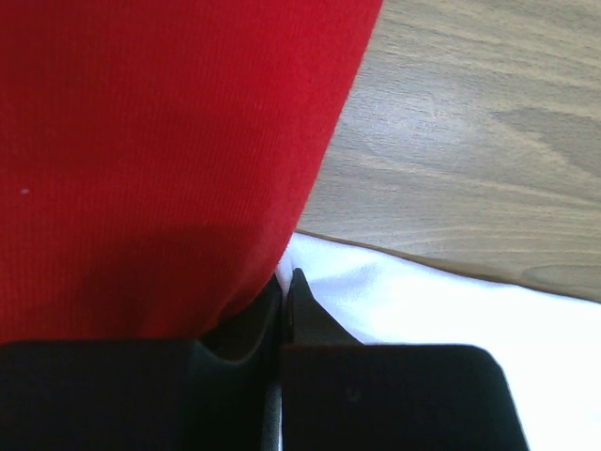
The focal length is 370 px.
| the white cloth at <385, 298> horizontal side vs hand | Right. |
